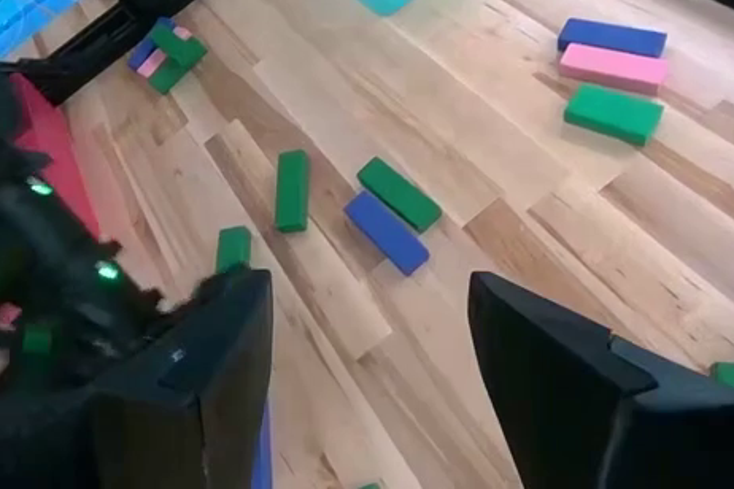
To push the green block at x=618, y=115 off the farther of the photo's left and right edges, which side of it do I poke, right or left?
right
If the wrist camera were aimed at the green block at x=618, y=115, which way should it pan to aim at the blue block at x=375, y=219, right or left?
left
